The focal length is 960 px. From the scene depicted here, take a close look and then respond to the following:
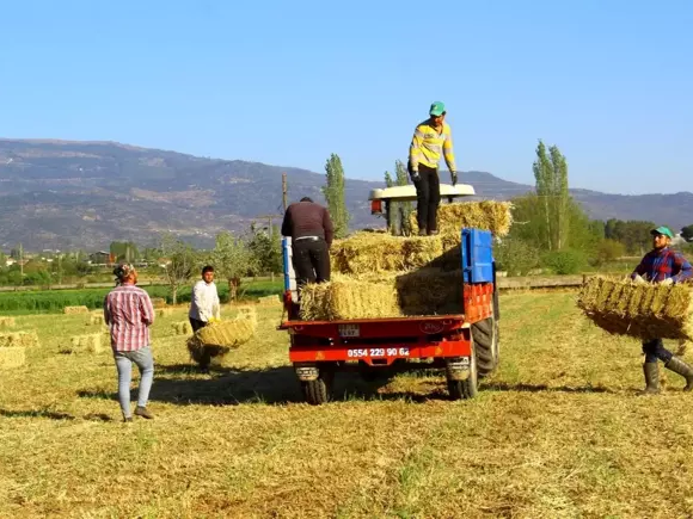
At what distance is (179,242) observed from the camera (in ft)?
183

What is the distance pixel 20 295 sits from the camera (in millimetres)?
58919

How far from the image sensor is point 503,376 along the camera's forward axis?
497 inches

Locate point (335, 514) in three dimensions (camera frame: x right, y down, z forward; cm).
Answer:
(-7, 156, 588)

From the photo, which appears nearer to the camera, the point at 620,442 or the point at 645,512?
the point at 645,512

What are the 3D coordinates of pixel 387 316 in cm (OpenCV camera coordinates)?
(45, 63, 1055)

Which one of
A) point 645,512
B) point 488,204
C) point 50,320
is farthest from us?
point 50,320

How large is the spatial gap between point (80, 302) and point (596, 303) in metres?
45.4

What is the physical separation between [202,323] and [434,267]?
528cm

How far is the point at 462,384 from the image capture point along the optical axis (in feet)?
33.9

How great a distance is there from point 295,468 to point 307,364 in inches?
133

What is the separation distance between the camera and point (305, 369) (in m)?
10.5

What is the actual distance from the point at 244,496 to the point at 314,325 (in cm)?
411

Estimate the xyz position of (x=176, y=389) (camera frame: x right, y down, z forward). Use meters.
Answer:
(-2.29, 1.75, 12.95)

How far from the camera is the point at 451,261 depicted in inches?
433

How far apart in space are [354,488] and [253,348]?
1258 centimetres

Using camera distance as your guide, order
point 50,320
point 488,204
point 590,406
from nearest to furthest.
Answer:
point 590,406
point 488,204
point 50,320

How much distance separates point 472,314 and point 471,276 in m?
0.45

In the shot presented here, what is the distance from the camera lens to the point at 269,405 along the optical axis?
1079cm

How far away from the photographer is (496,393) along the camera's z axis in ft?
35.9

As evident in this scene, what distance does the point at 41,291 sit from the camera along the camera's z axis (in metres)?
66.0

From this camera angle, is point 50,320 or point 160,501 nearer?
point 160,501
